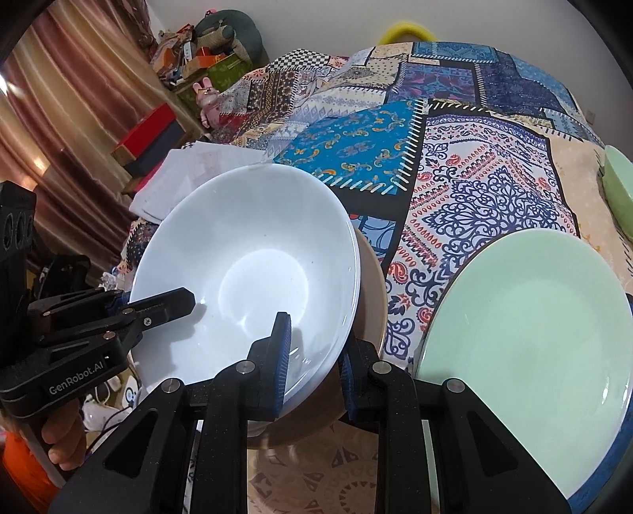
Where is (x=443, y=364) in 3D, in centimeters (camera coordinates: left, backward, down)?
(-6.8, -10.3, 5.1)

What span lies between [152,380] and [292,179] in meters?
0.14

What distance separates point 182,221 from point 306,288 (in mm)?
97

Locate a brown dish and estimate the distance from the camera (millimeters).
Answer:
(372,293), 129 millimeters

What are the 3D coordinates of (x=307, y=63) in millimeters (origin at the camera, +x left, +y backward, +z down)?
(8, -656, -710)

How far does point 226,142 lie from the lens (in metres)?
0.71

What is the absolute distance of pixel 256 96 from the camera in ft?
2.41

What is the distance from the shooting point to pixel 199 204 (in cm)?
15.2

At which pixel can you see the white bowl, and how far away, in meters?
[253,277], 0.161 meters

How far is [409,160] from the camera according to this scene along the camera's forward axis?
8.47 inches

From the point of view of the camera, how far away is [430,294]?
14.5 centimetres

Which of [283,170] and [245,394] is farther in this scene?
[283,170]

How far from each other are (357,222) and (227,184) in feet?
0.35

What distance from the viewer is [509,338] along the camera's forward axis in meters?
0.10

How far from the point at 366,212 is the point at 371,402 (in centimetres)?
16.1

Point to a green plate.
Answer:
(526, 336)

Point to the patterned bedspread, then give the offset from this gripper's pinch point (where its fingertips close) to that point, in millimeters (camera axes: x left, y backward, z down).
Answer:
(475, 166), offset (-154, -48, -127)

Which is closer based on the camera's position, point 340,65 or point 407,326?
point 407,326

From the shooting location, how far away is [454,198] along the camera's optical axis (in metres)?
0.17

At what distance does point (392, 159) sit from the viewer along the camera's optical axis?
0.22m

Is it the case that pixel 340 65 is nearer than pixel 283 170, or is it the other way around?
pixel 283 170
